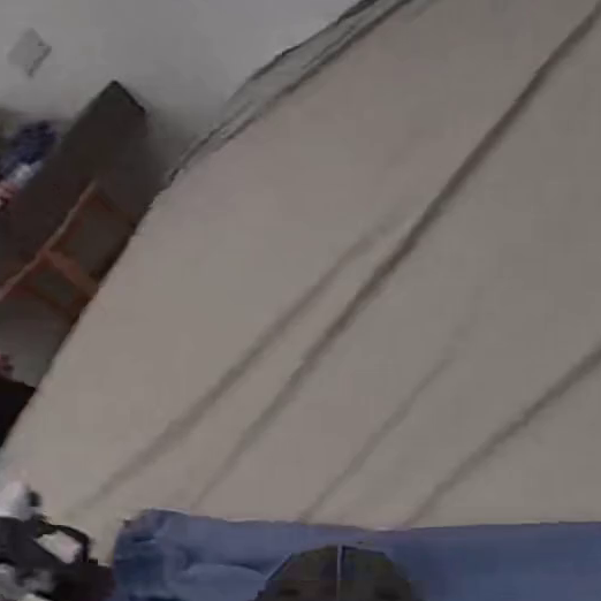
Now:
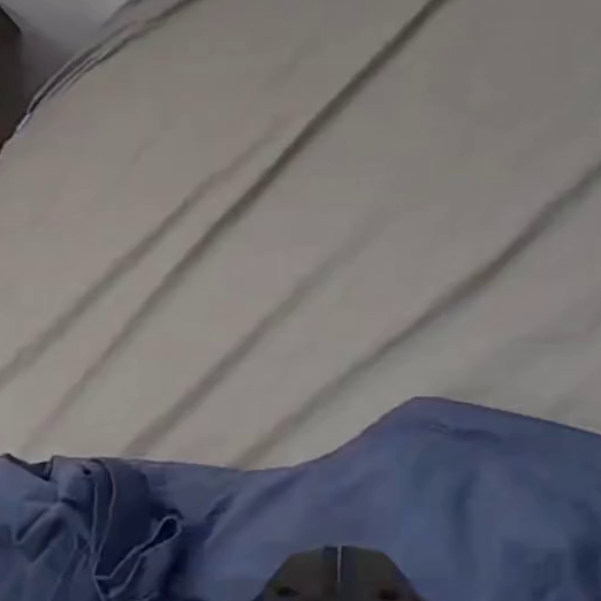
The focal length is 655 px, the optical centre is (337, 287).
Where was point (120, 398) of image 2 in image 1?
[276, 465]
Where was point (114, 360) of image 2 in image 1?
[267, 429]
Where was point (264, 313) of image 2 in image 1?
[412, 380]
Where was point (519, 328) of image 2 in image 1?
out of view
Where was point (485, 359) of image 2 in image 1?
out of view
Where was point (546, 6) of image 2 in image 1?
out of view
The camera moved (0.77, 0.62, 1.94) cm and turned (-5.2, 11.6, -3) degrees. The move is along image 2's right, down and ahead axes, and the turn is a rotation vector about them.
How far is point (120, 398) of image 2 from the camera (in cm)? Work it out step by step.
Same point in image 1: (276, 465)
Lens distortion: too large to triangulate
Depth by eye ≈ 49.0 cm
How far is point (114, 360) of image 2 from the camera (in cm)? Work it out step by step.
Same point in image 1: (267, 429)
Lens distortion: too large to triangulate
Depth by eye ≈ 52.6 cm
